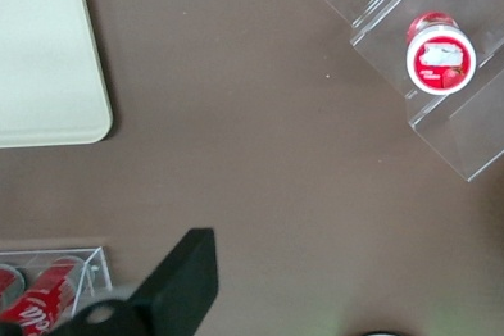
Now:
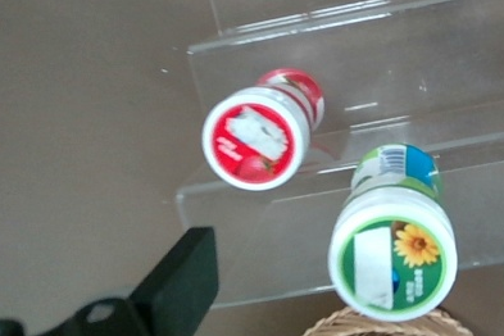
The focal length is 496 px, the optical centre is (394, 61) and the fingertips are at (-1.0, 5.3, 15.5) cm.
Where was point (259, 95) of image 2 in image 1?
[428, 33]
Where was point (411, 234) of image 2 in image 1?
out of view
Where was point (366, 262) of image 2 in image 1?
out of view
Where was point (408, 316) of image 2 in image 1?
out of view
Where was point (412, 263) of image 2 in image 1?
out of view
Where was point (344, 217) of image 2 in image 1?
out of view
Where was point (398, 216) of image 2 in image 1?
out of view
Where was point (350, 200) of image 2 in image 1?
out of view
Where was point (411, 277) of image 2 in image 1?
out of view
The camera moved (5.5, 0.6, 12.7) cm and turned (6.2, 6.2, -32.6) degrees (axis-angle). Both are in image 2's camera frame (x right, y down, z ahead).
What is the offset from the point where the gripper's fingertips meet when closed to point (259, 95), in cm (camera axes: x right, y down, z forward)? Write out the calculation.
Match in image 1: (428, 33)
Lens distortion: small
Corrected for the turn = (428, 33) rotated by (-6.2, -6.2, 32.6) degrees = (372, 92)
Parallax in x = 372 - 259 = 113 px
Pixels from centre = 372 - 394 = -22 px
Depth = (focal length * move right - pixels from centre * move ahead) / parallax = (496 * 5.5 - (-22) * 12.7) / 113 = (2728 - (-279.4)) / 113 = 3007.4 / 113 = 26.6 cm
Right of the camera = (x - centre x) * depth / focal length = (259 - 394) * 26.6 / 496 = -7.2 cm
Down from the camera = (y - centre y) * depth / focal length = (95 - 61) * 26.6 / 496 = 1.8 cm
From the fingertips = (right, down, depth) - fingertips = (-7.2, 1.8, 26.6) - (-1.0, 5.3, 15.5) = (-6.2, -3.5, 11.1) cm
Between the fingers? no
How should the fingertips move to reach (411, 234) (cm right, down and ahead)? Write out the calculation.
Match in image 1: out of view, so can't triangulate
Estimated depth ≈ 20.2 cm
Right of the camera = (x - centre x) * depth / focal length = (411 - 394) * 20.2 / 496 = 0.7 cm
Down from the camera = (y - centre y) * depth / focal length = (234 - 61) * 20.2 / 496 = 7.0 cm
From the fingertips = (right, down, depth) - fingertips = (0.7, 7.0, 20.2) - (-1.0, 5.3, 15.5) = (1.7, 1.7, 4.7) cm
Between the fingers? no
